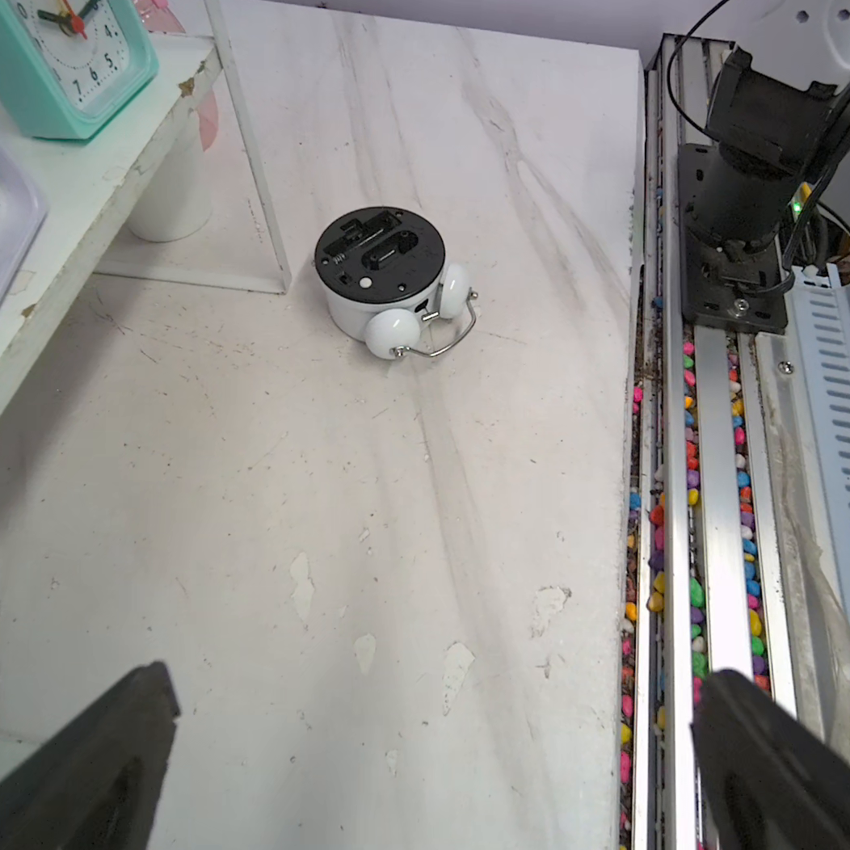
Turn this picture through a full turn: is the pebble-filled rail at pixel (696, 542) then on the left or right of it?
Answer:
right
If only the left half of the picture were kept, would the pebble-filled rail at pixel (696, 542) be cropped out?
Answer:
yes
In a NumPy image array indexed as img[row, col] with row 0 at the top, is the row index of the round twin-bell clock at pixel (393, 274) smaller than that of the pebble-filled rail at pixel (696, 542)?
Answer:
yes
